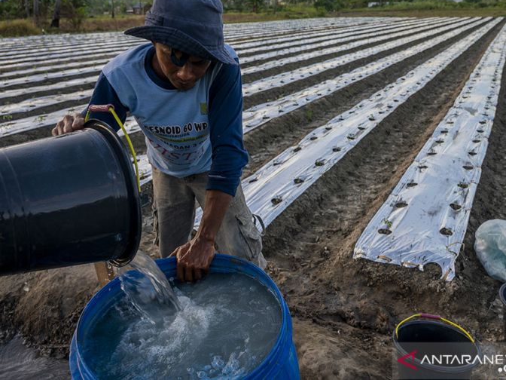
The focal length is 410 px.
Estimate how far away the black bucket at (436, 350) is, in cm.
171.0
